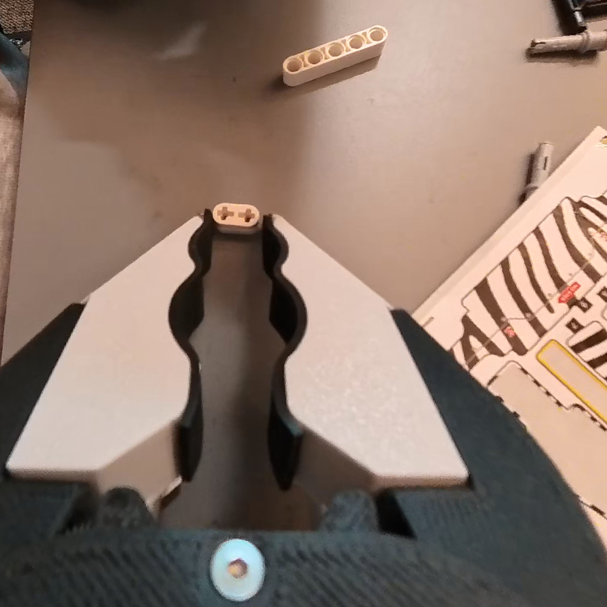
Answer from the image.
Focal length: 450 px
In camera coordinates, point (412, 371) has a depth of 0.084 metres.
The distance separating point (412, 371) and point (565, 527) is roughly 0.028 metres.
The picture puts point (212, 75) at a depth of 0.162 metres.
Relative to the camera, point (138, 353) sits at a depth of 0.080 metres.
